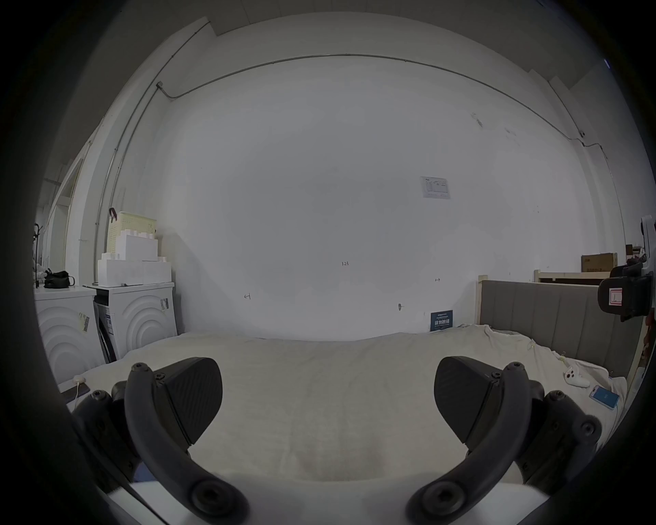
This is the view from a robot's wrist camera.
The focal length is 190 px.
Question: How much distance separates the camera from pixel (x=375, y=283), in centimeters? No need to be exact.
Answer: 115 cm or so.

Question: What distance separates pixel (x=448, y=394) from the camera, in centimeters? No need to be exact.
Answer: 7 cm, roughly.

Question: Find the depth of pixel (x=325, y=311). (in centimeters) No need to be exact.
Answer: Looks like 116 cm.

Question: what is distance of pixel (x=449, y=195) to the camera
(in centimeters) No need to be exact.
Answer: About 115 cm.

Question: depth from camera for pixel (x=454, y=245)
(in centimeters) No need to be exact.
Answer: Roughly 113 cm from the viewpoint.

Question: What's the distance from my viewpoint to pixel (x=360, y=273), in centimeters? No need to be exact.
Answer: Its depth is about 116 cm.

